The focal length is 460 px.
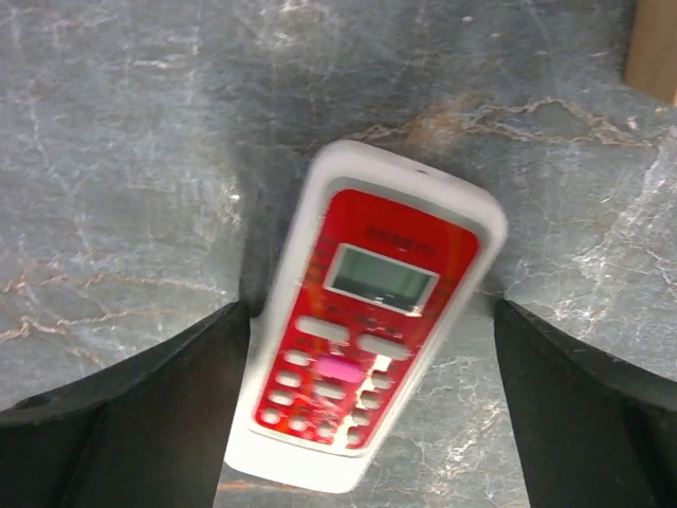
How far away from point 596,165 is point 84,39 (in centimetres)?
13.5

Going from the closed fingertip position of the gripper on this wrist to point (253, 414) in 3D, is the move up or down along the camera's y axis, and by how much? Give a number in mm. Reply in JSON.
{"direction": "down", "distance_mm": 34}

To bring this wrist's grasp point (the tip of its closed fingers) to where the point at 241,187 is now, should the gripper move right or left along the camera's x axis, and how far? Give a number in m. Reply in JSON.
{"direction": "left", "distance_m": 0.038}

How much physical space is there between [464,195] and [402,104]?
0.028 meters

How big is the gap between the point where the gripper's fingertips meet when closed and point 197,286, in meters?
0.056

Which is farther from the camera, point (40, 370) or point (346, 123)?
point (40, 370)

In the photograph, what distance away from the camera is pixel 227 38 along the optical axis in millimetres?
112

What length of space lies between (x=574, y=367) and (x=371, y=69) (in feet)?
0.271

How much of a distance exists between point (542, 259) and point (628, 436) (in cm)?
7.5

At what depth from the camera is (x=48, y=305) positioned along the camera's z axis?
16.0 centimetres

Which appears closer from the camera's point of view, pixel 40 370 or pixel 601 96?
pixel 601 96

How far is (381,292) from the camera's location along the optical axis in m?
0.124

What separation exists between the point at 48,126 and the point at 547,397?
0.144m

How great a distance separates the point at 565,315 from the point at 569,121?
0.065 meters

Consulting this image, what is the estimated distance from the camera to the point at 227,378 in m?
0.130

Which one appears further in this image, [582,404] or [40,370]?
[40,370]

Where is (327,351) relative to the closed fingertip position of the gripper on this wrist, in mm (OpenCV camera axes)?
(-14, 10, -13)

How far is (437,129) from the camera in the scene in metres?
0.119

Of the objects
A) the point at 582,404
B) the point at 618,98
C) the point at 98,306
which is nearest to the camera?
the point at 582,404

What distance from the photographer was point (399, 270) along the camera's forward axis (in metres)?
0.121

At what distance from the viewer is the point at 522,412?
0.384 feet

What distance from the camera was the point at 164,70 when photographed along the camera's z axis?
0.386 ft

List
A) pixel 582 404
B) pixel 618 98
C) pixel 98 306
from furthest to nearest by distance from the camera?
1. pixel 98 306
2. pixel 618 98
3. pixel 582 404

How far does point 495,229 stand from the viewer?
0.115 m

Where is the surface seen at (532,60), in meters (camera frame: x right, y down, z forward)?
(0.048, -0.047, 0.108)

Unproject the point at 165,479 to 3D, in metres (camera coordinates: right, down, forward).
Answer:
(-0.034, 0.045, 0.093)

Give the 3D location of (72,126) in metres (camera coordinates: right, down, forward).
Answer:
(-0.071, -0.034, 0.127)
